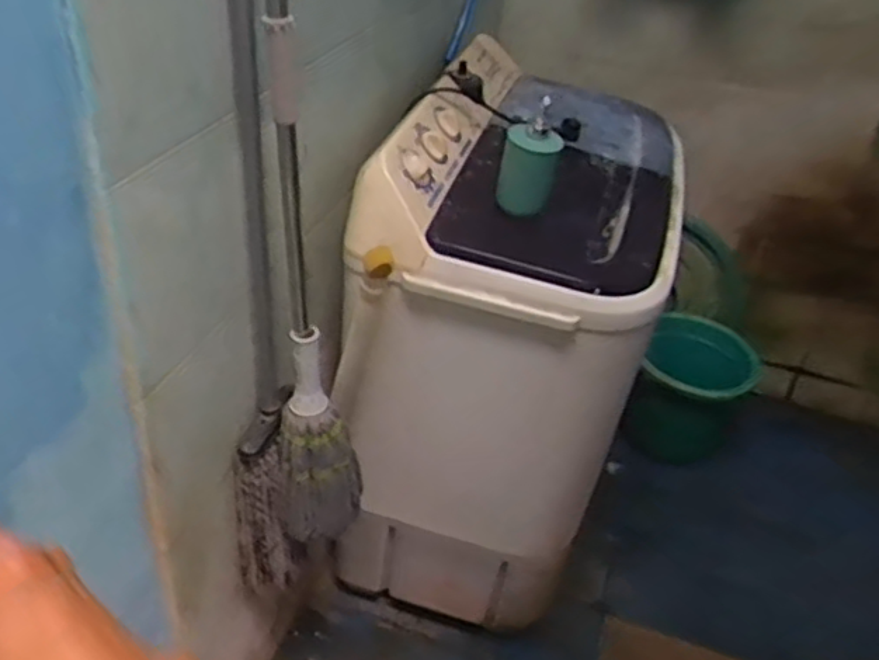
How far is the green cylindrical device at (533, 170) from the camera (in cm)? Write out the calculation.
Endpoints: (531, 125), (506, 213)
Real span ≈ 13.2 cm
Apparent span = √((531 - 506)² + (213 - 125)²) = 91 px
Focal length ≈ 800 px
Depth = focal length · real span / apparent span = 800 · 13.2 / 91 = 116.0 cm
